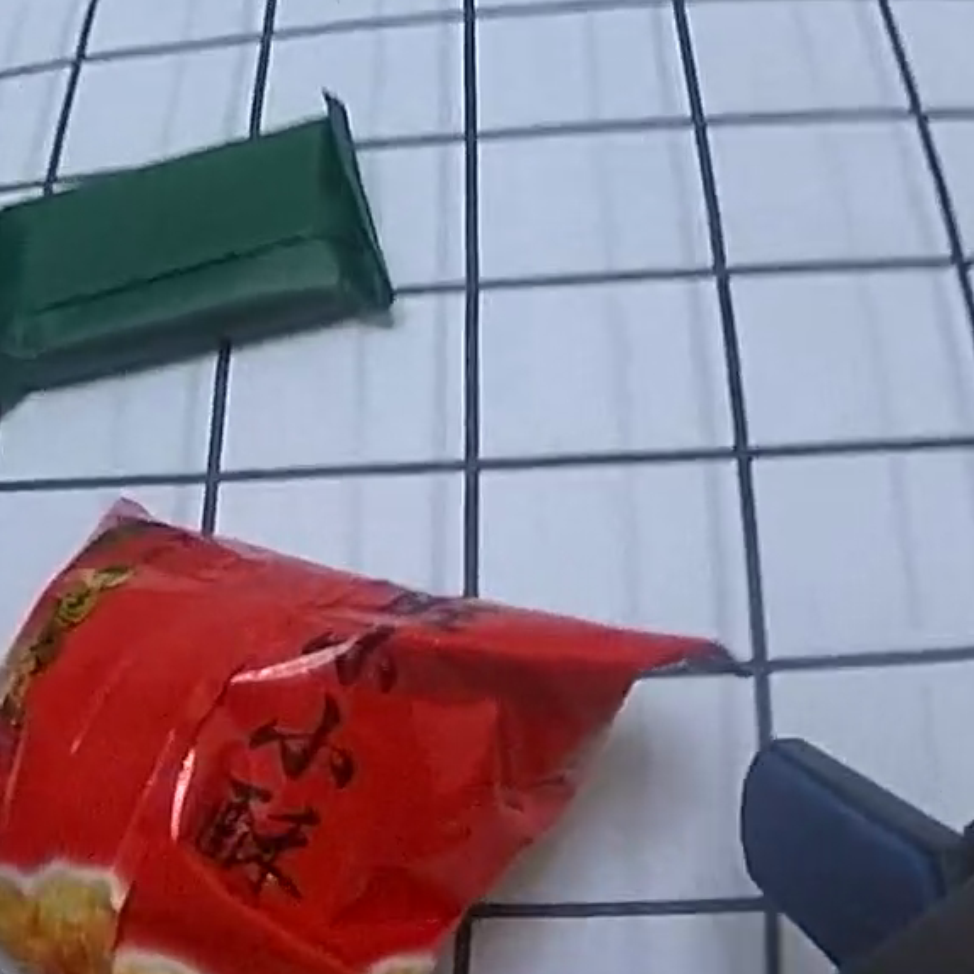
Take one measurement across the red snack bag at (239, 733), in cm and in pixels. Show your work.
Real span ~ 7.0 cm
Opposite edges: (39, 597), (479, 896)
Span in the image = sqrt((479 - 39)**2 + (896 - 597)**2) = 532 px
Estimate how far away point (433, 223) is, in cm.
25.0
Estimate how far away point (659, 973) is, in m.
0.176
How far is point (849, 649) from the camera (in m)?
0.193
